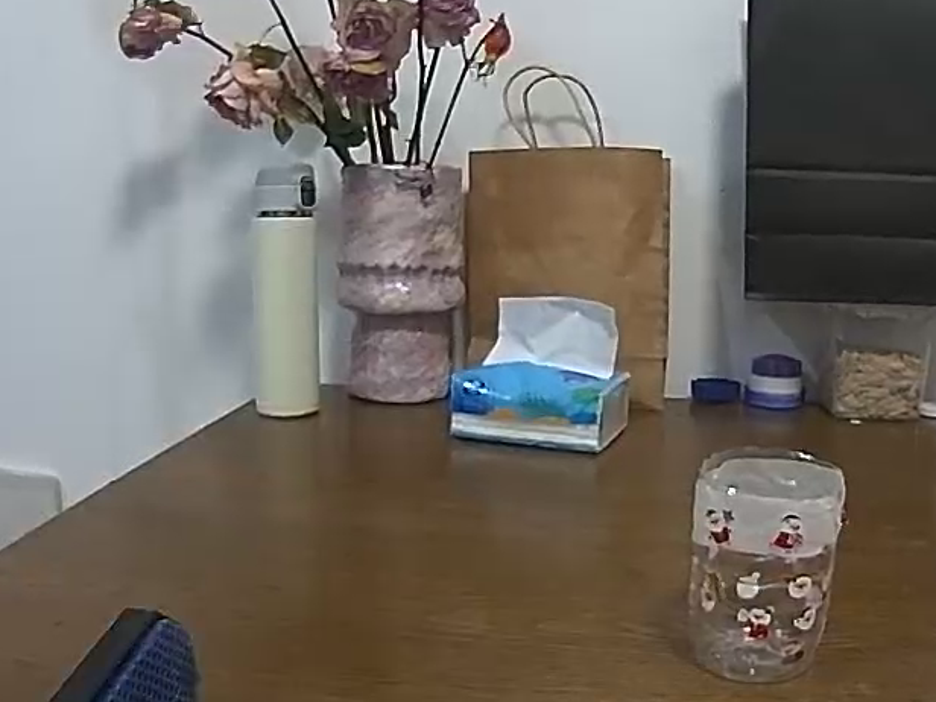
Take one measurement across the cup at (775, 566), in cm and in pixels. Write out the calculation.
Actual span ≈ 6.1 cm
Opposite edges: (691, 560), (832, 571)
Apparent span = √((832 − 691)² + (571 − 560)²) = 141 px
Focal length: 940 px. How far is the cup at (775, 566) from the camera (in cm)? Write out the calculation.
Distance from the camera = focal length × actual span ÷ apparent span = 940 × 6.1 ÷ 141 = 40.7 cm
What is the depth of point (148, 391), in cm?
104.9
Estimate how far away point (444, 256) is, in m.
0.916
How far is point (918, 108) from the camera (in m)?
0.835
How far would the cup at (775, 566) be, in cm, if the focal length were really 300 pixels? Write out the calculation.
Distance from the camera = focal length × actual span ÷ apparent span = 300 × 6.1 ÷ 141 = 13.0 cm
